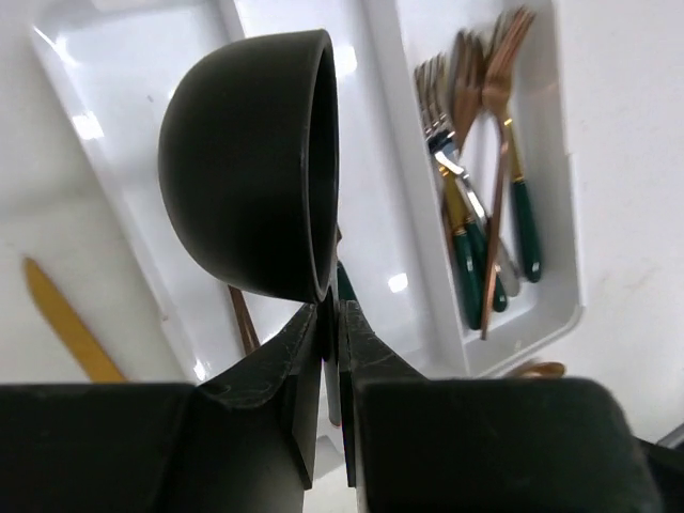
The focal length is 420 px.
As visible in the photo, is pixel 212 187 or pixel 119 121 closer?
pixel 212 187

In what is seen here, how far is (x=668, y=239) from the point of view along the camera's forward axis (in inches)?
15.83

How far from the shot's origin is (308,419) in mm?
97

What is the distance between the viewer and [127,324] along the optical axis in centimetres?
22.9

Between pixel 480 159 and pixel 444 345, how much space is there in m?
0.136

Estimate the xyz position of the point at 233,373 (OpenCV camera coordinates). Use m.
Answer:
(-0.022, 0.022, 0.082)

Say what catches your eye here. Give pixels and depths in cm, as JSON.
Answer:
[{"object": "tray", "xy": [568, 311], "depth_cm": 31.8}, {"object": "black spoon", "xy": [251, 160], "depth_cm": 9.3}]

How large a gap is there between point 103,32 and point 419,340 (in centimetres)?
26.0

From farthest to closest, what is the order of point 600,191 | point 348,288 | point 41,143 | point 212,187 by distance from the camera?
point 600,191 → point 348,288 → point 41,143 → point 212,187

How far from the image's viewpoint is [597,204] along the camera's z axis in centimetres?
35.1

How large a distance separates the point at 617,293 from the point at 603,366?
0.077 m

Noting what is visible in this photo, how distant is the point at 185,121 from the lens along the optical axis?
0.097m

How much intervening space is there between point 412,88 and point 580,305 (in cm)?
20.7

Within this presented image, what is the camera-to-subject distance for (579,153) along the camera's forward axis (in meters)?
0.328

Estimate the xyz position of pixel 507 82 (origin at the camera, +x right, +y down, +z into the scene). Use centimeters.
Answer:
(10.5, -11.7, 27.0)

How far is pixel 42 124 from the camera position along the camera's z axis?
19.1 centimetres

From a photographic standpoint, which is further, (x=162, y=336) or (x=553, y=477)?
(x=162, y=336)

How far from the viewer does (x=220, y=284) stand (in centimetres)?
23.9
